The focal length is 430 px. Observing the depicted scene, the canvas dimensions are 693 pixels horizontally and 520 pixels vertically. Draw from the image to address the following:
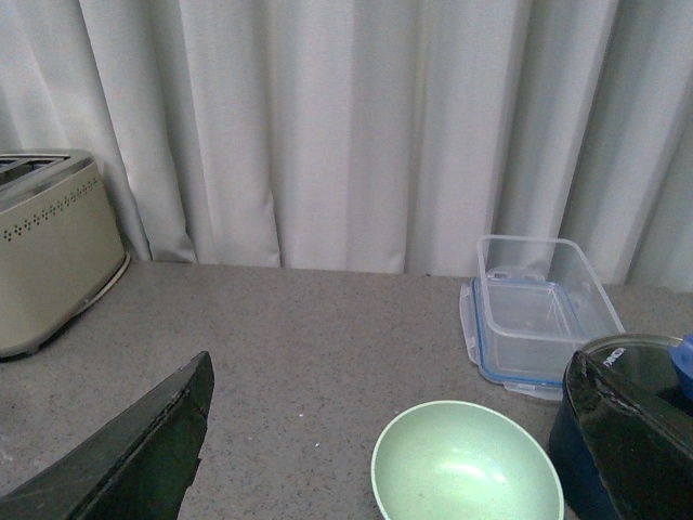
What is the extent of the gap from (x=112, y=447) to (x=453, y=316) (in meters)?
0.515

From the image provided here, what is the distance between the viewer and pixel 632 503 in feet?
0.265

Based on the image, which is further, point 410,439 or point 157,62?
point 157,62

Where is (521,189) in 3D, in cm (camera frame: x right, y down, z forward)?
(23.6, -10.4, 58.2)

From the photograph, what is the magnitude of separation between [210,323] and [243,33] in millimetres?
346

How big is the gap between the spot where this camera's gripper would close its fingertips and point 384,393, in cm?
35.8

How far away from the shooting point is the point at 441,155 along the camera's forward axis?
1.804 ft

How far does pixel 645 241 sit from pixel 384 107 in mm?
412

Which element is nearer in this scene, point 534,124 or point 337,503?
point 337,503

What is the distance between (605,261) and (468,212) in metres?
0.214

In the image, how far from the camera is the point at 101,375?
0.468 metres

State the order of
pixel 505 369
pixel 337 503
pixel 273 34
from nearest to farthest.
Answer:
pixel 337 503 < pixel 505 369 < pixel 273 34

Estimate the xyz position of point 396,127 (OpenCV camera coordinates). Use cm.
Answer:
(6.1, -17.1, 53.0)

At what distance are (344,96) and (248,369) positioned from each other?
0.334 metres

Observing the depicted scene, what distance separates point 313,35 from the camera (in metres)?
0.483

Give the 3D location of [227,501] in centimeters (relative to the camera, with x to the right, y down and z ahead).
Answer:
(-9.6, 19.0, 34.5)

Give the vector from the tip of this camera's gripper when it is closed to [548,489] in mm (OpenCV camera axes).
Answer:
(135, 136, 202)

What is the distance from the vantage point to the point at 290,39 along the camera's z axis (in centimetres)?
49.4

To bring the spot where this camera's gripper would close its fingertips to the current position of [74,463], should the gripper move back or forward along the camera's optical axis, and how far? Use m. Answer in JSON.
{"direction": "back", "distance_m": 0.035}

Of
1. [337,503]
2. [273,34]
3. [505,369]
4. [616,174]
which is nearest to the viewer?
[337,503]

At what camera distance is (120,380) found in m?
0.461

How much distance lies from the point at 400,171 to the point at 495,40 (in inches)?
7.11

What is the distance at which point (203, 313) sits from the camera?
1.835ft

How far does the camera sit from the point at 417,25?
0.480m

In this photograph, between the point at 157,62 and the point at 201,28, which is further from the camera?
the point at 157,62

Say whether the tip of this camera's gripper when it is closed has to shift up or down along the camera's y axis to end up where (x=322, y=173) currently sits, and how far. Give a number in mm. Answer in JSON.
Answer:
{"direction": "up", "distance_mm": 143}

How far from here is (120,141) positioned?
55.8 cm
